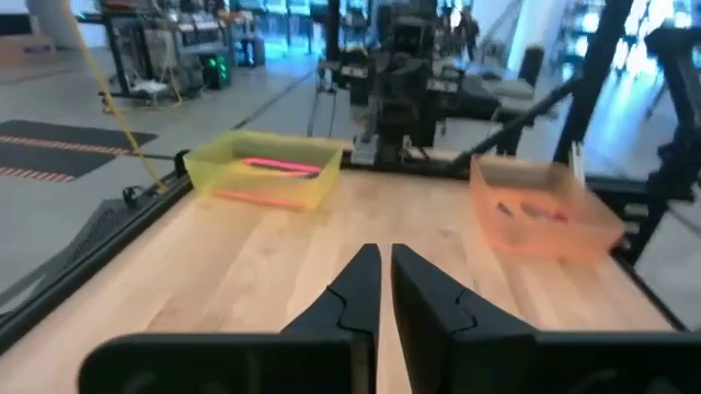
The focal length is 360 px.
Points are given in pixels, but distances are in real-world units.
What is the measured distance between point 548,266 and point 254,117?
12.211 ft

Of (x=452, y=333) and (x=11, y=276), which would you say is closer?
(x=452, y=333)

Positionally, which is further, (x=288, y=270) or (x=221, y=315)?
(x=288, y=270)

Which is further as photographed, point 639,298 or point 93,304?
point 639,298

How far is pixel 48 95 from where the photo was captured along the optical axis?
4.10 metres

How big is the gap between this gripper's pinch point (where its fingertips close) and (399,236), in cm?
45.8

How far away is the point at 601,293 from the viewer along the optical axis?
46.8cm

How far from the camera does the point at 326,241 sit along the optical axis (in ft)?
1.77

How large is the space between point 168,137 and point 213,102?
1263 millimetres

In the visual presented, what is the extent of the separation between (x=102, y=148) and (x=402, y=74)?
10.646 feet

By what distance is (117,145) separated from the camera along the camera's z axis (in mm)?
2965

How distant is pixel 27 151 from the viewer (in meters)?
2.74

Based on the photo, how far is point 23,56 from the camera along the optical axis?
16.223ft

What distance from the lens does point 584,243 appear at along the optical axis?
51.2 centimetres

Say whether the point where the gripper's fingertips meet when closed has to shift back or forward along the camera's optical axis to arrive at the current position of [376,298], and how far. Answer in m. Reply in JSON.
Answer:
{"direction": "back", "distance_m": 0.037}

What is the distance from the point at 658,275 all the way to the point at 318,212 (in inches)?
89.88

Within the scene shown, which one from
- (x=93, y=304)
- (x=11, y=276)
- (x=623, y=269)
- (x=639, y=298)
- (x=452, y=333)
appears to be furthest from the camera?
(x=11, y=276)

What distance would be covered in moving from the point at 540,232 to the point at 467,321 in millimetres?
516

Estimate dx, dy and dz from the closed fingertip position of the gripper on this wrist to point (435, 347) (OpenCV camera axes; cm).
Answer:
(0.6, 0.9, -4.2)

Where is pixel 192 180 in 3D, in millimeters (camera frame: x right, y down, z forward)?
(-292, -37, 640)

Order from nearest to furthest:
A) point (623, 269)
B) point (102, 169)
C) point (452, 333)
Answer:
point (452, 333) < point (623, 269) < point (102, 169)

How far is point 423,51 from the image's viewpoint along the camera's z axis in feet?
1.67

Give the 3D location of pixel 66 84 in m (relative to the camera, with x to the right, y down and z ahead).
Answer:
(-3.700, -1.492, 4.519)

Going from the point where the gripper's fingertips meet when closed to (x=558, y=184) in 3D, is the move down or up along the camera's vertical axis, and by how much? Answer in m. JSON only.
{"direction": "up", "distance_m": 0.051}

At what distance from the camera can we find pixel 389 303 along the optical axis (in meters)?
0.43

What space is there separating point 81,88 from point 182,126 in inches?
83.28

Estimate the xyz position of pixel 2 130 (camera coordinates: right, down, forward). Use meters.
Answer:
(-3.076, -0.612, 3.085)
